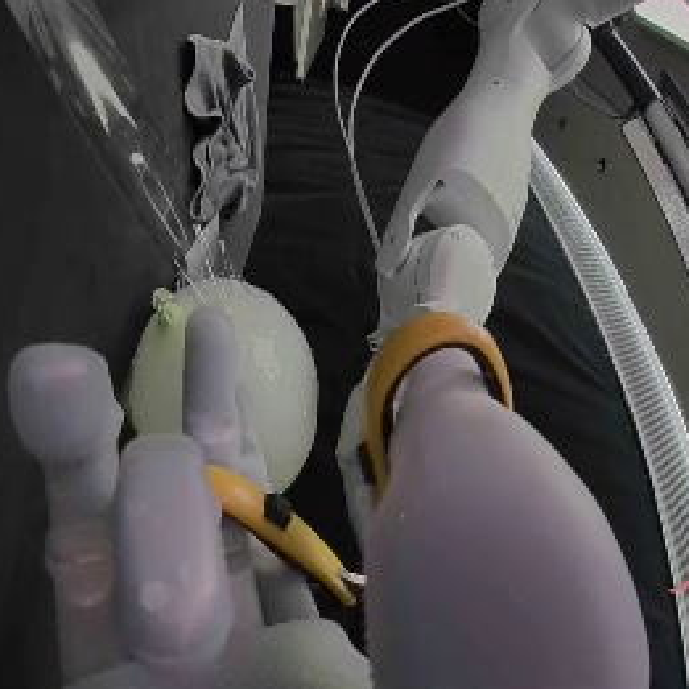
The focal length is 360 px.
* **the spot at (315, 465) depth estimate:** 83 centimeters
* **front-most of the spot at (447, 180), the balloon at (273, 376):** the balloon at (273, 376)
* **measured depth of the spot at (640, 534):** 102 centimeters
* **point-to-point distance the spot at (315, 465)–the balloon at (273, 376):** 62 centimeters
* **the spot at (294, 146) depth from viewpoint:** 168 centimeters
* **distant one of the spot at (91, 283), the spot at (236, 164):** the spot at (236, 164)
